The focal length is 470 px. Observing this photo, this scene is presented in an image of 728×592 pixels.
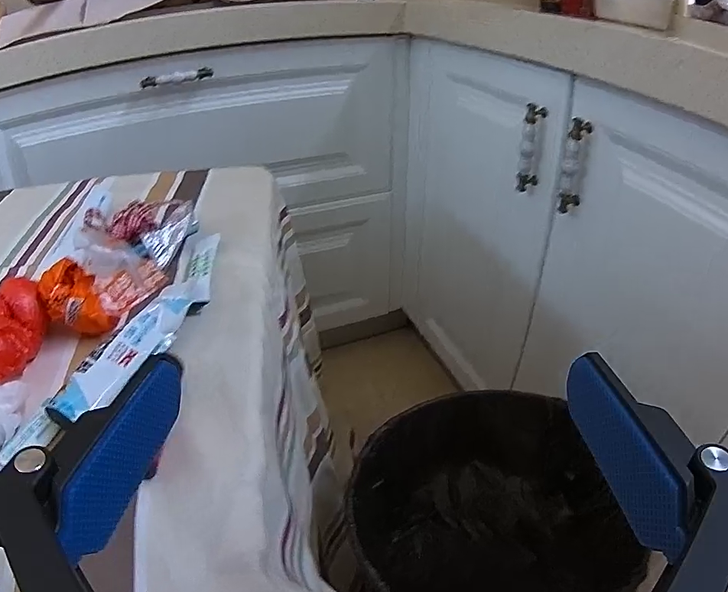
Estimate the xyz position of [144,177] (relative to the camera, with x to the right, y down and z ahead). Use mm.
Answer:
(-259, -131, 500)

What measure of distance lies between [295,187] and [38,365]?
656 millimetres

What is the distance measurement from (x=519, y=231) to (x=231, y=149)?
49.2cm

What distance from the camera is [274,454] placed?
231mm

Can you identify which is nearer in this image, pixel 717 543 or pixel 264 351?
pixel 717 543

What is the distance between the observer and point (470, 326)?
0.85 metres

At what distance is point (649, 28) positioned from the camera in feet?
2.27

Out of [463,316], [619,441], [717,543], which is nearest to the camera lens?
[717,543]

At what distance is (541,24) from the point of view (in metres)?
0.45

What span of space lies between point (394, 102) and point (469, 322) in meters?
0.43

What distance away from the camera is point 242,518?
186 millimetres

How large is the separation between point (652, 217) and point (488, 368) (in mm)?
455

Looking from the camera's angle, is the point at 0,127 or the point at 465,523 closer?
the point at 465,523

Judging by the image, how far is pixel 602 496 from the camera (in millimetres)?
402

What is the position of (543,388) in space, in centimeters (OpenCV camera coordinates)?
(27.2, 14.8, 68.1)

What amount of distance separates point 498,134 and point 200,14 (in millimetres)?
485

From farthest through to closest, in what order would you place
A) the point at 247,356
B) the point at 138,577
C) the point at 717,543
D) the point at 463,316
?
the point at 463,316, the point at 247,356, the point at 138,577, the point at 717,543

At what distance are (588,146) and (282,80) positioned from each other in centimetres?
50.5

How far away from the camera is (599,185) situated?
0.48 m

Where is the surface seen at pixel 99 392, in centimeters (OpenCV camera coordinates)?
(-13.1, 5.3, 20.7)

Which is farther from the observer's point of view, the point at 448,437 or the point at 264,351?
the point at 448,437

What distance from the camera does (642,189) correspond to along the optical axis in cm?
42.5

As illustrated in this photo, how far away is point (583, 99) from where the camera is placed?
18.08 inches
